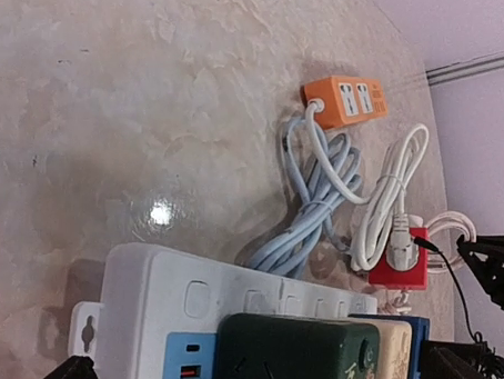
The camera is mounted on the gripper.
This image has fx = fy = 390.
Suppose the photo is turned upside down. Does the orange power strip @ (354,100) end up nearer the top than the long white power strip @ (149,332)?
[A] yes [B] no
[B]
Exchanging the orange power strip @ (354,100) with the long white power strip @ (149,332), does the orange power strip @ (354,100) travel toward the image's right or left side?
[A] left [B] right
[A]
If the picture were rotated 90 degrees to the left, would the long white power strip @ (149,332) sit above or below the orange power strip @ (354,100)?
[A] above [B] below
[B]
